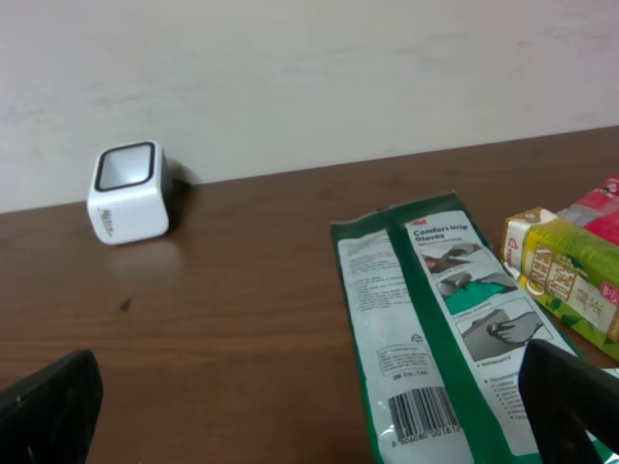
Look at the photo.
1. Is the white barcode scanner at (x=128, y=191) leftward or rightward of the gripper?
Left
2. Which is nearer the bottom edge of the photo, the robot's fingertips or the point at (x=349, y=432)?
The point at (x=349, y=432)
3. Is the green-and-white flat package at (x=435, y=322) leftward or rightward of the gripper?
Right
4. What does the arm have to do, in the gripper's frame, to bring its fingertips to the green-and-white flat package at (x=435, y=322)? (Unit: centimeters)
Right by 9.7 cm, down by 11.8 cm, forward by 18.0 cm
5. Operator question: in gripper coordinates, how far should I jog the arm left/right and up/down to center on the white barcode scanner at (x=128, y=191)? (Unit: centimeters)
Left by 20.2 cm, down by 8.7 cm
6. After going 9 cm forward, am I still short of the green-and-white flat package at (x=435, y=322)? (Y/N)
Y
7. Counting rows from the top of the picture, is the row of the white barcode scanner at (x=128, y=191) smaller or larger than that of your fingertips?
Smaller
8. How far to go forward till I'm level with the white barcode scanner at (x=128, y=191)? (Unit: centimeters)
Roughly 38.2 cm
